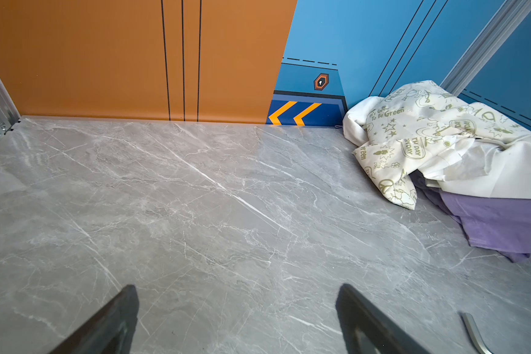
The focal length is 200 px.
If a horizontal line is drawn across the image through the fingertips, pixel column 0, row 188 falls above it.
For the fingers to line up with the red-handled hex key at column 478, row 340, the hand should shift 12 inches right.
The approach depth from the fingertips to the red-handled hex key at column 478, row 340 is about 3 inches.
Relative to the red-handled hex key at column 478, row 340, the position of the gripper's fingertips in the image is higher.
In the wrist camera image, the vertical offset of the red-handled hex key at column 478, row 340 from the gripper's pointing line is 8 inches down.
